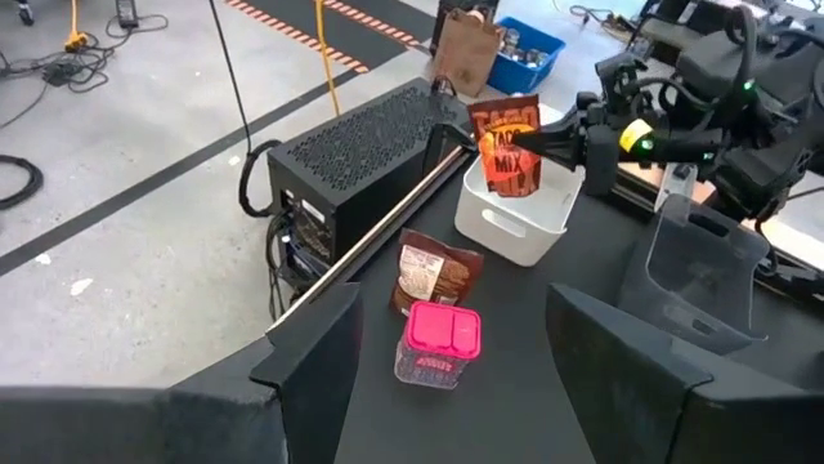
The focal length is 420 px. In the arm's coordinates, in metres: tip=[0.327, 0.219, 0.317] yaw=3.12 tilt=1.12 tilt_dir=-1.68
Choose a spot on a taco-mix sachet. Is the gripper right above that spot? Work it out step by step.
Taco-mix sachet: pixel (510, 150)
Where the gripper would land: below the image
Gap right in the image ≈ 0.131 m
Gap up in the image ≈ 0.350 m
Image right, in the arm's axes = (cos(yaw), sin(yaw)) = (cos(3.12), sin(3.12)) = (-1.000, 0.022)
Image up, in the arm's axes = (-sin(yaw), cos(yaw)) = (-0.022, -1.000)
Move = gap right · image right + gap up · image up = 0.131 · (-1.000, 0.022) + 0.350 · (-0.022, -1.000) = (-0.139, -0.347) m
Goal = tip + move = (0.327, 0.219) + (-0.139, -0.347) = (0.188, -0.128) m
Length of the move = √((-0.139)² + (-0.347)²) = 0.374 m
Lined up (within 0.02 m)? 0.374 ≥ 0.02, so no
